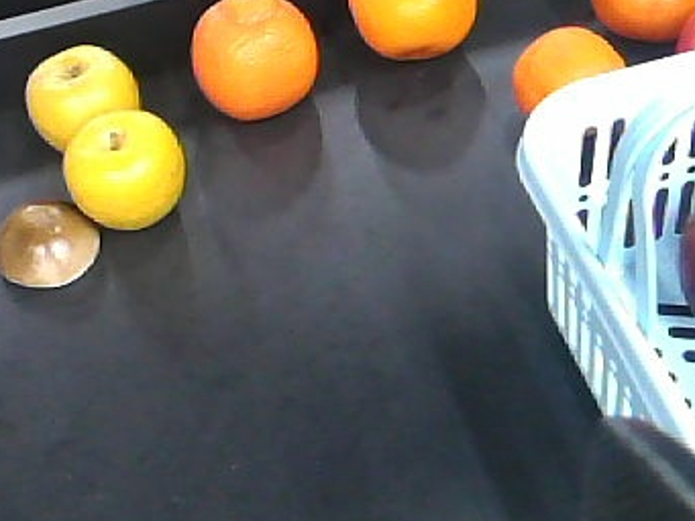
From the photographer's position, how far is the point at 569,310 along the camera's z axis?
0.563m

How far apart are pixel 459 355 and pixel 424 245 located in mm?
88

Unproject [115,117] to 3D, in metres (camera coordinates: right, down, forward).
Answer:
(-0.157, -0.097, 0.674)

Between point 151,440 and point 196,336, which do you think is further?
point 196,336

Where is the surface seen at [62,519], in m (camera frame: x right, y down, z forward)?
(-0.160, 0.146, 0.563)

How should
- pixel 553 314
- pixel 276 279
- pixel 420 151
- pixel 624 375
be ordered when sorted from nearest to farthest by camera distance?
pixel 624 375 → pixel 553 314 → pixel 276 279 → pixel 420 151

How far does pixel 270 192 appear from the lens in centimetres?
70.6

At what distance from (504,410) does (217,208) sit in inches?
9.74

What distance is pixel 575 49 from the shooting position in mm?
674

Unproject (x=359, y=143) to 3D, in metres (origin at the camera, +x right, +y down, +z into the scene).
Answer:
(0.009, -0.085, 0.730)

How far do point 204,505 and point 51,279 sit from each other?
198 mm

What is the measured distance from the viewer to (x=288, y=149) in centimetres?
73.2

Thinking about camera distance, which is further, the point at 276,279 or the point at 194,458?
the point at 276,279

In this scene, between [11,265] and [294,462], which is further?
[11,265]

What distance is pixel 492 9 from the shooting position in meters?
0.813

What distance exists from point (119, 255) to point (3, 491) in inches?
7.34

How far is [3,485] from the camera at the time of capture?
556 millimetres

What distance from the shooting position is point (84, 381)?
2.031 ft

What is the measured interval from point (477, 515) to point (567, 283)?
0.133 metres

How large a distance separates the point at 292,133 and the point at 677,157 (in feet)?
0.928

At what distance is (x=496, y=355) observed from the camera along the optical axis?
23.98 inches

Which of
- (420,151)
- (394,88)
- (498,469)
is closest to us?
(498,469)

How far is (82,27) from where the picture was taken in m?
0.751
